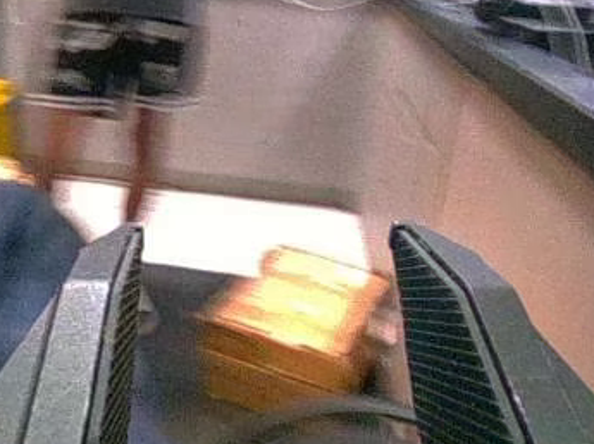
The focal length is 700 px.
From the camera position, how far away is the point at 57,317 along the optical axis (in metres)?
0.076

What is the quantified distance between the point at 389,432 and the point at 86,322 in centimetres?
48.6

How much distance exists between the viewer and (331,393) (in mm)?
1114

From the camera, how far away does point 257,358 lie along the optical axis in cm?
114.9

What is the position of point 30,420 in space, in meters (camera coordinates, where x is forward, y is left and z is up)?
(0.065, 0.025, -0.019)

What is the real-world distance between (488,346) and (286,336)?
3.480 feet

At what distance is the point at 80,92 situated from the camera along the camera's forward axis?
119.9 cm

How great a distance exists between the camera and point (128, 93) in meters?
1.237

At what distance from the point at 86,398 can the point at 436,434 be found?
0.143 ft

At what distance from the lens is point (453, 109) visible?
1.011 meters

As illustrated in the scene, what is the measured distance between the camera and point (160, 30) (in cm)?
120.2

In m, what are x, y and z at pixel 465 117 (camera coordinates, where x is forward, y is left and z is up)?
(0.962, -0.223, 0.141)

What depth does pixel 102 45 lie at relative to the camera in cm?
118.4

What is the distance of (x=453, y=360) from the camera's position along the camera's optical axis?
0.089 metres

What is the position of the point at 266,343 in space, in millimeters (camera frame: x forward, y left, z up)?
(1132, 51, -190)

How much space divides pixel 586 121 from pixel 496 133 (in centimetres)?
24.8
